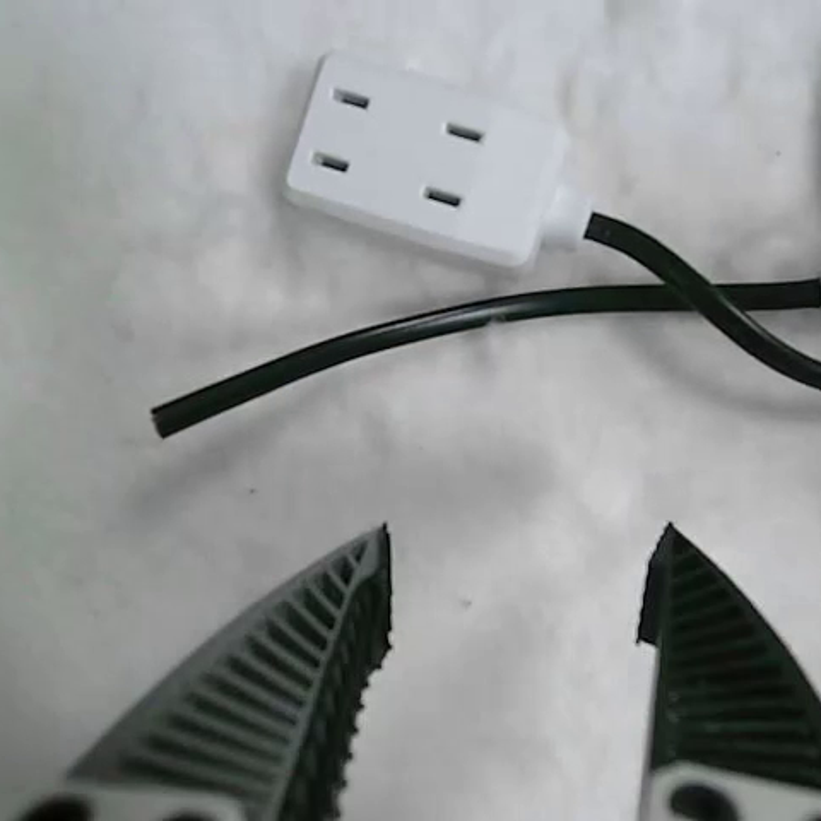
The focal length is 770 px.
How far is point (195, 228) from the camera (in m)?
0.17
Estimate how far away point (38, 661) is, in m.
0.17
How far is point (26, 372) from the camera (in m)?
0.17
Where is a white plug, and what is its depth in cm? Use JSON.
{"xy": [423, 161], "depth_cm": 13.8}
